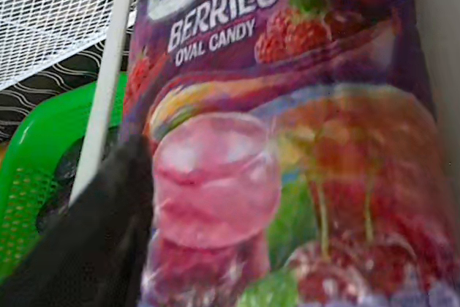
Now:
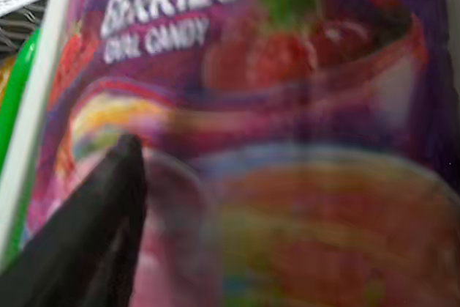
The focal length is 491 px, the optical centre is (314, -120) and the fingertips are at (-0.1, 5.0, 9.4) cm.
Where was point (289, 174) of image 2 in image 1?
[320, 103]
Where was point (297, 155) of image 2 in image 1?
[324, 91]
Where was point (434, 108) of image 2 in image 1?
[408, 60]
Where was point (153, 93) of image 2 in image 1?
[218, 75]
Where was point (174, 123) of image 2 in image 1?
[235, 90]
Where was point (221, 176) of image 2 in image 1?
[274, 113]
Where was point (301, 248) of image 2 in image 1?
[332, 145]
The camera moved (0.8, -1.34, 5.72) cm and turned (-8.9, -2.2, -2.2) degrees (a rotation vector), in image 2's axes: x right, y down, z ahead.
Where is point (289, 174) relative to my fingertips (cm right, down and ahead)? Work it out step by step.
Same point in image 1: (320, 103)
Lens distortion: small
With the camera's turn undone = (320, 103) rotated by (8.9, 2.2, 2.2) degrees = (331, 17)
Disparity in y = 17 − 174 = -157 px
Pixels from centre = 17 − (-120) = 137 px
Depth = (focal length × move down − pixels from centre × move ahead) / disparity = (491 × (-1.34) − 137 × 5.72) / (-157) = (-657.94 − 783.64) / (-157) = -1441.58 / (-157) = 9.2 cm
Right of the camera ≈ -0.5 cm
Down from the camera ≈ 5.1 cm
Offset = (right, down, depth) − fingertips = (-0.5, 5.1, 9.2) − (-0.1, 5.0, 9.4) = (-0.4, 0.1, -0.2) cm
Between the fingers? yes
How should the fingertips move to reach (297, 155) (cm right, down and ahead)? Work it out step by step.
Same point in image 1: (324, 91)
Lens distortion: small
With the camera's turn undone = (324, 91) rotated by (8.9, 2.2, 2.2) degrees = (336, 6)
Disparity in y = 6 − 155 = -149 px
Pixels from centre = 6 − (-120) = 126 px
Depth = (focal length × move down − pixels from centre × move ahead) / disparity = (491 × (-1.34) − 126 × 5.72) / (-149) = (-657.94 − 720.72) / (-149) = -1378.66 / (-149) = 9.3 cm
Right of the camera ≈ -0.3 cm
Down from the camera ≈ 4.9 cm
Offset = (right, down, depth) − fingertips = (-0.3, 4.9, 9.3) − (-0.1, 5.0, 9.4) = (-0.2, -0.1, -0.1) cm
Between the fingers? yes
